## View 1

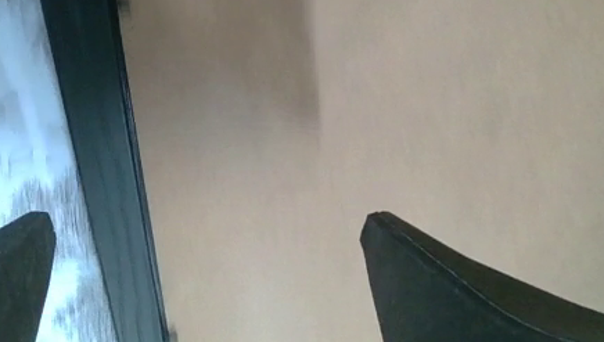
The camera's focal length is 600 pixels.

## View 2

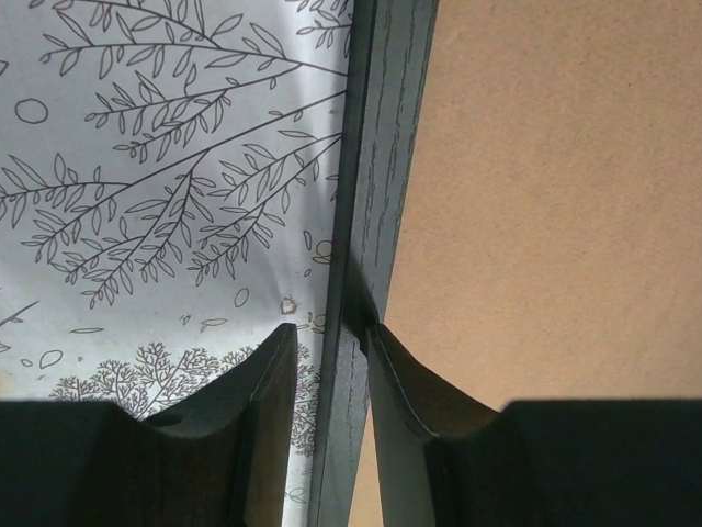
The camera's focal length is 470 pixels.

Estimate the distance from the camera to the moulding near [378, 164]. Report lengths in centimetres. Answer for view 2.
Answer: 12.7 cm.
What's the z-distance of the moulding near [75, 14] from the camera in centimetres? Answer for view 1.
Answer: 14.3 cm.
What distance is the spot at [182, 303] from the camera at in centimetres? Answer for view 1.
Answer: 21.1 cm.
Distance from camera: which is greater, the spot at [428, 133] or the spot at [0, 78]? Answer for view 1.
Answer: The spot at [428, 133].
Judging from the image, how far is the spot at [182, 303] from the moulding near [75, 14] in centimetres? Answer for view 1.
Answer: 11.2 cm.
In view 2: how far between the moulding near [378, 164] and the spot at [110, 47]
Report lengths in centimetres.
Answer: 6.8 cm.
